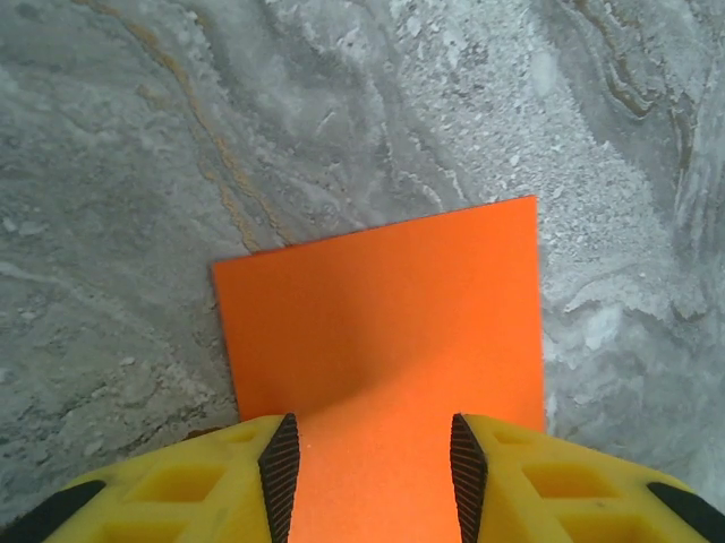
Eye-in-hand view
<question>how much further back is the point at 674,287 compared to the paper at 384,328
Answer in a sentence.</question>
<answer>The extra depth of the point at 674,287 over the paper at 384,328 is 8.7 centimetres.</answer>
<question>How much distance separates the camera from the point at 380,388? Answer in a sentence.</question>
<answer>The depth of the point at 380,388 is 10.8 centimetres.</answer>
<question>Can you tell if the point at 159,281 is closer to the camera than the point at 676,444? Reply YES or NO.</question>
<answer>YES</answer>
<question>Is the point at 387,20 or is the point at 126,85 the farther one from the camera? Answer in a sentence.</question>
<answer>Between the point at 126,85 and the point at 387,20, the one that lies farther from the camera is the point at 387,20.</answer>
